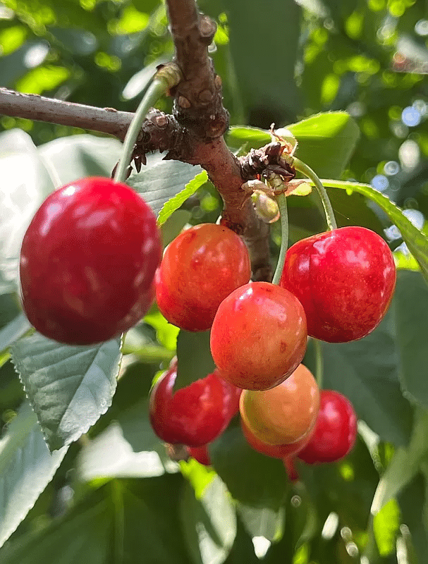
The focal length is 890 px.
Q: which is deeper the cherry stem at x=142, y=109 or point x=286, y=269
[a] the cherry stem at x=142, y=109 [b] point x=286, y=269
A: b
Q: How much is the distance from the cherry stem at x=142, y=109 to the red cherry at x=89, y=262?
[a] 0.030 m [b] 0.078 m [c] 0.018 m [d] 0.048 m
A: a
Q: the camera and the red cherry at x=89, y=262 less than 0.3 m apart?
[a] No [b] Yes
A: b
